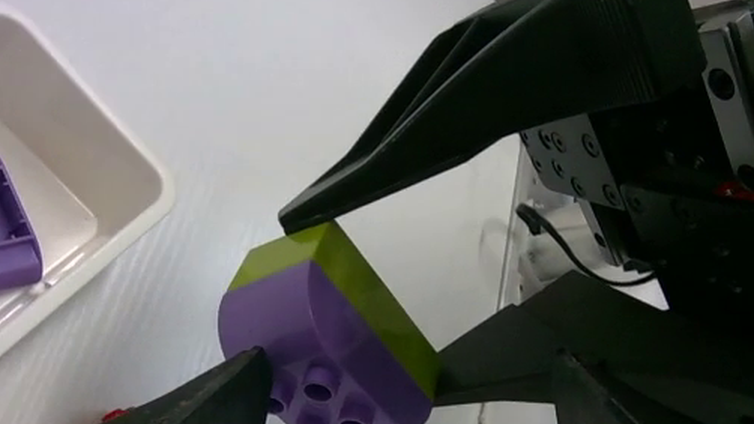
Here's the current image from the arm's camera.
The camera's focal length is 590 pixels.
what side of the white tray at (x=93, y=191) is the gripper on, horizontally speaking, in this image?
right
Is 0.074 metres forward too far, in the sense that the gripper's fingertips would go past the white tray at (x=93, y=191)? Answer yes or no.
no
